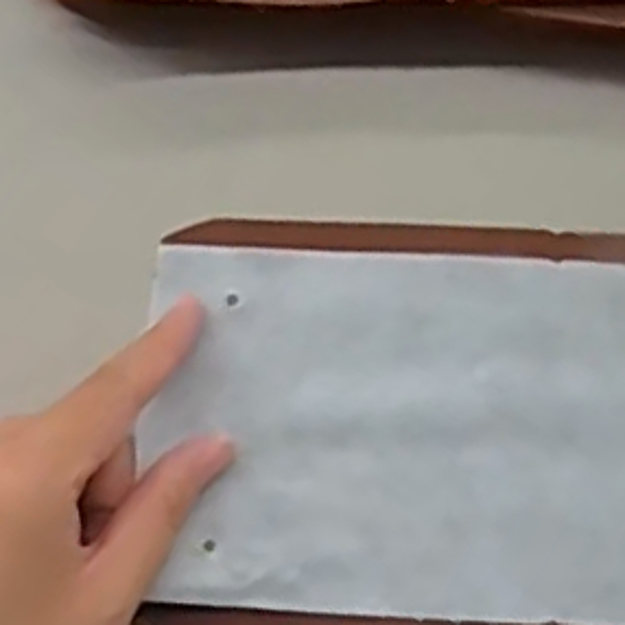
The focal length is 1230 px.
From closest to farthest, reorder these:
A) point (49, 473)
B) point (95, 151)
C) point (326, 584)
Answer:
1. point (49, 473)
2. point (326, 584)
3. point (95, 151)

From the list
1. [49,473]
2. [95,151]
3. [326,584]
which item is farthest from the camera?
[95,151]

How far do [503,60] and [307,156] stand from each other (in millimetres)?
73

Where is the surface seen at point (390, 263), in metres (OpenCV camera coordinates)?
(0.025, -0.016, 0.392)

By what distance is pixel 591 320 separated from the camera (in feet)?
1.242

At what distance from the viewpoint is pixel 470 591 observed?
367mm

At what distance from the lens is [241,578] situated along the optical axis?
37.3 centimetres

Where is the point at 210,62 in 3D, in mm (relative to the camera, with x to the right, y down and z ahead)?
(-35, -85, 417)

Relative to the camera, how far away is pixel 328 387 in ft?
1.259

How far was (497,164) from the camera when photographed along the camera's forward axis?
1.308 ft

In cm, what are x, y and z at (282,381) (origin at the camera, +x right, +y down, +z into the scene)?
(-0.9, 2.1, 38.6)

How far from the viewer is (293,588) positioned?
0.373 metres

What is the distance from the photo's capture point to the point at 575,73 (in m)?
0.400

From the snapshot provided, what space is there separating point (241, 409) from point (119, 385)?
0.044 metres

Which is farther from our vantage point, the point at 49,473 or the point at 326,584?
the point at 326,584

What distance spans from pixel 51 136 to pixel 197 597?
0.514 feet

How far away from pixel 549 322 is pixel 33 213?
171mm

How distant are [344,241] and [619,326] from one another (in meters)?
0.092

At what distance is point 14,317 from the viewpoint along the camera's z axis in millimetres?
402

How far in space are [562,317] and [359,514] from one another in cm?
8.7

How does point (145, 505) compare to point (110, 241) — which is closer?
point (145, 505)

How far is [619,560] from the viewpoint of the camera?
364 mm
